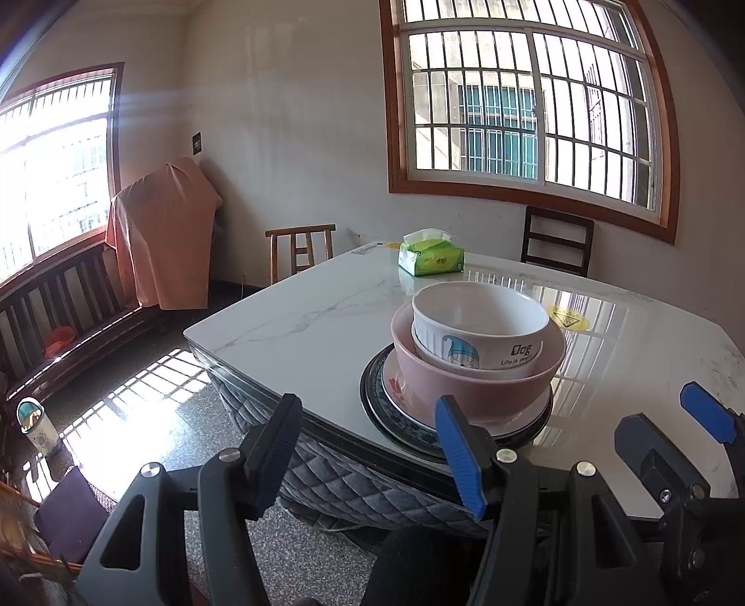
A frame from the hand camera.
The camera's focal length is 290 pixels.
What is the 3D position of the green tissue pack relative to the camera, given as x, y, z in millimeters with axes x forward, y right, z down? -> 609, 134, -156
